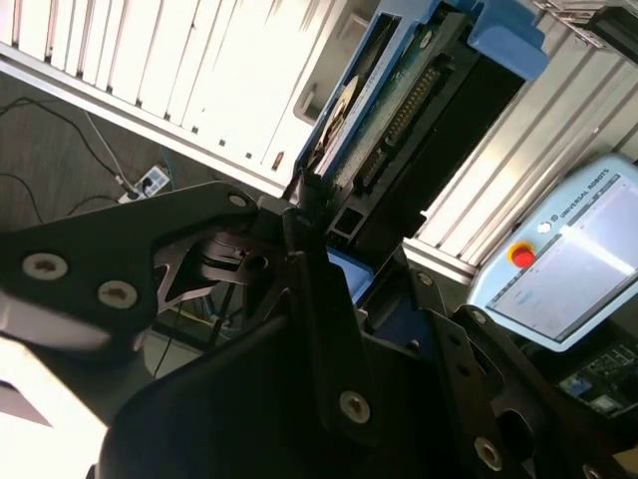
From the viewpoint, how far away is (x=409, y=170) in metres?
0.112

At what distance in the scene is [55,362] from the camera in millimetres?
63

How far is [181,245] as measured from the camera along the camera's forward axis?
0.300ft

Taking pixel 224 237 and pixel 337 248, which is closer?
pixel 224 237

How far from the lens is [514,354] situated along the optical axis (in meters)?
0.108

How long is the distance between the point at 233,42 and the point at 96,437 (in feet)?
1.669

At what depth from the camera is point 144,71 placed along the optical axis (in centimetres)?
50.7

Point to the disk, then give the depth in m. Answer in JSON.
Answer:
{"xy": [399, 111], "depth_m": 0.110}

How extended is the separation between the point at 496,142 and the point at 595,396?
1.913 meters

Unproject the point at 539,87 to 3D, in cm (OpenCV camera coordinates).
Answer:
(28.1, -19.0, 49.4)

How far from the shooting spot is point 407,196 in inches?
4.55

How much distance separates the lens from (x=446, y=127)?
0.106 meters

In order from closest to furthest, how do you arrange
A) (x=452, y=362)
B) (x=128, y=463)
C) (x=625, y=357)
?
(x=128, y=463) → (x=452, y=362) → (x=625, y=357)

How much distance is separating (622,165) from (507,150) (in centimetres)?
14.0

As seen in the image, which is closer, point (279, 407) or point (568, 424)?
point (279, 407)

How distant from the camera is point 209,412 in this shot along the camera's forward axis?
6.0 cm

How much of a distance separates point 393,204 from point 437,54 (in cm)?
4.1

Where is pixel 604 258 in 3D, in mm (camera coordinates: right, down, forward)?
(426, 32, 579)
